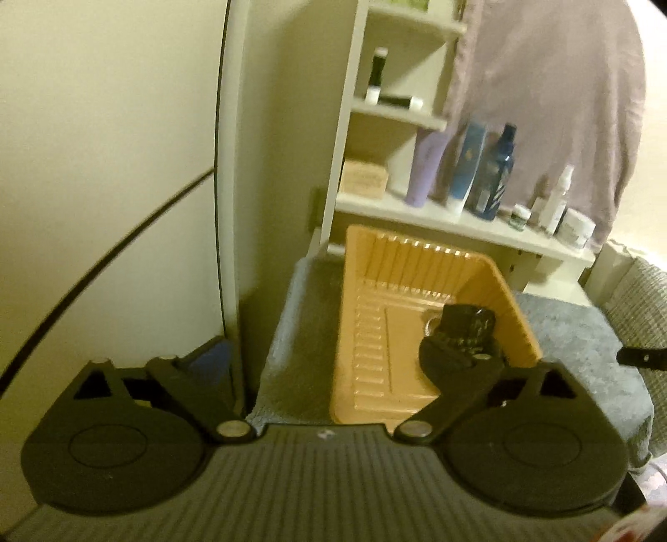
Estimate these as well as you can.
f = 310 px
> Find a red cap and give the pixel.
Can't see any red cap.
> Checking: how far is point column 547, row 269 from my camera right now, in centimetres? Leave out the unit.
52.2
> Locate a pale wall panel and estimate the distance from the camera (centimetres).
column 125, row 167, 22.7 centimetres
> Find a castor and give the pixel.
Can't see any castor.
